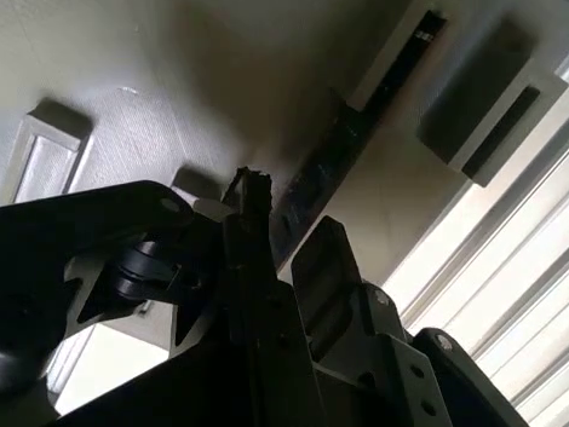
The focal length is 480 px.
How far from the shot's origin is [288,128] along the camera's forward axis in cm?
15.7

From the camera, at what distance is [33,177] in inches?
5.87

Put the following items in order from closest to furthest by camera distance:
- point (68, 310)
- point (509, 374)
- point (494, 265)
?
point (68, 310), point (494, 265), point (509, 374)

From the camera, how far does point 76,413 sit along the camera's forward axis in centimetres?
6.1

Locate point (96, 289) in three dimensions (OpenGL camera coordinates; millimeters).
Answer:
(-38, -16, -95)

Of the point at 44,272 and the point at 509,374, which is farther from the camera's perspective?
the point at 509,374

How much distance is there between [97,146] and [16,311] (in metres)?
0.10

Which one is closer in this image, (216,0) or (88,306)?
(88,306)

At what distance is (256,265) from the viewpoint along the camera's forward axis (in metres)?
0.10

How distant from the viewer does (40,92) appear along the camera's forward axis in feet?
0.47

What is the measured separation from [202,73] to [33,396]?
0.352 feet

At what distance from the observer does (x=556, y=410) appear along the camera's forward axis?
9.34 inches

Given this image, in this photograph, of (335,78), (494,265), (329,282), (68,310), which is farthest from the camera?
(494,265)

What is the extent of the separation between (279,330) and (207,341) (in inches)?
0.56

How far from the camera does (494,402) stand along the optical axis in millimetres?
94

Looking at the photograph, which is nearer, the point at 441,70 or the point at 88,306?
the point at 88,306

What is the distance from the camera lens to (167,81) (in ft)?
0.48

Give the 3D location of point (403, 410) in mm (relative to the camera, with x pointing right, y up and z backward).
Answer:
(19, -32, -76)

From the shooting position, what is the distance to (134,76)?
0.14m

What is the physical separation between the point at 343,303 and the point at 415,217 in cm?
7.0

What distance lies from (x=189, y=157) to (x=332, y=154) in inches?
1.83

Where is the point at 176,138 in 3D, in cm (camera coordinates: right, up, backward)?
(-3.5, 2.4, -15.4)

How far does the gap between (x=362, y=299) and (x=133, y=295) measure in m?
0.05
